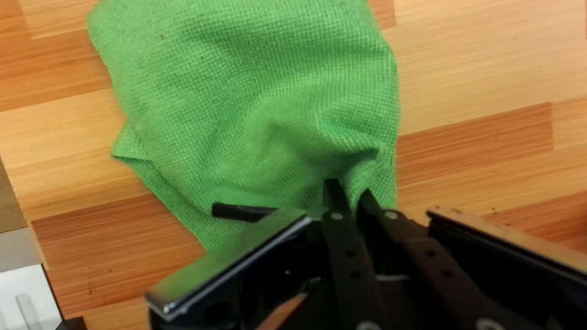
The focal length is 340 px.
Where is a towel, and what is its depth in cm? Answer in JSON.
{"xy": [220, 92], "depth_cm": 16.9}
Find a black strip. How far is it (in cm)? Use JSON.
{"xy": [240, 212], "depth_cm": 17.3}
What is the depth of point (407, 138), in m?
0.198
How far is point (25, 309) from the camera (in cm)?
19.8
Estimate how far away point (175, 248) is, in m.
0.199
